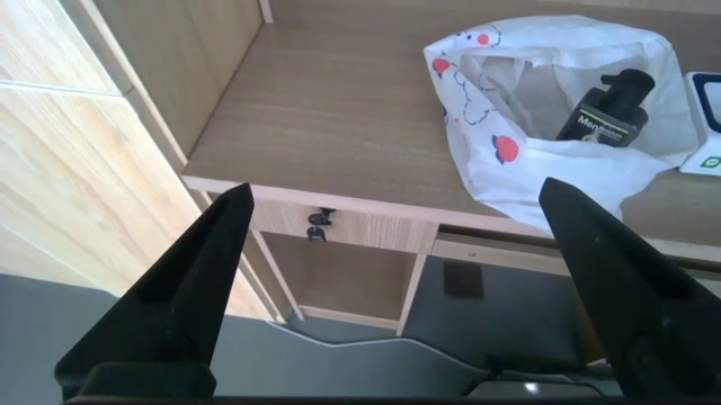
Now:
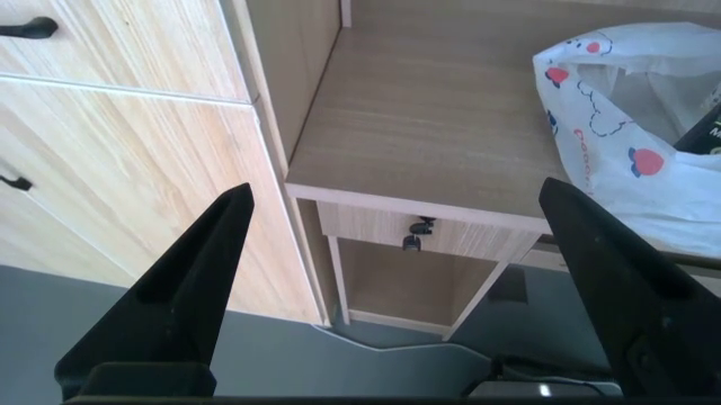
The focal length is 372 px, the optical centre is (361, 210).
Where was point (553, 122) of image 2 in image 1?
[445, 112]
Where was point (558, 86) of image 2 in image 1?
[440, 76]
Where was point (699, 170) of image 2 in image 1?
[549, 155]
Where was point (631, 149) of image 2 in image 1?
[494, 136]
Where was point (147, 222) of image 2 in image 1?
[72, 217]
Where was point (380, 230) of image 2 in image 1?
[290, 222]
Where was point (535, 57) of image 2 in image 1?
[426, 49]
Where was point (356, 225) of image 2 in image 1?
[266, 217]
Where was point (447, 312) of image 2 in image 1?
[396, 307]
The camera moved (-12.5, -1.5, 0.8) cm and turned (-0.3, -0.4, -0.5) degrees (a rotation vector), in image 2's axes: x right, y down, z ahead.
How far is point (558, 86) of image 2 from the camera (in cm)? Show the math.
Same point in image 1: (440, 76)
Lens distortion: small
Corrected for the turn = (440, 76) rotated by (0.3, 0.4, 0.5) degrees = (444, 74)
Shift in x = 444 − 558 = -114 px
Pixels from centre = 444 − 361 = 83 px
Depth = (focal length × move right − pixels from centre × move ahead) / shift = (372 × (-12.5) − 83 × 0.8) / (-114) = (-4650 − 66.4) / (-114) = -4716.4 / (-114) = 41.4 cm
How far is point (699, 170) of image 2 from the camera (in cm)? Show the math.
Same point in image 1: (549, 155)
Lens distortion: small
Corrected for the turn = (549, 155) rotated by (0.3, 0.4, 0.5) degrees = (553, 154)
Shift in x = 553 − 699 = -146 px
Pixels from centre = 553 − 361 = 192 px
Depth = (focal length × move right − pixels from centre × move ahead) / shift = (372 × (-12.5) − 192 × 0.8) / (-146) = (-4650 − 153.6) / (-146) = -4803.6 / (-146) = 32.9 cm
